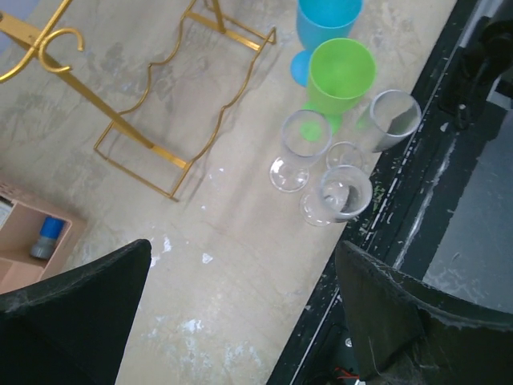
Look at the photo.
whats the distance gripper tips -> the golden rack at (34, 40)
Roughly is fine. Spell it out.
two hundred twelve millimetres
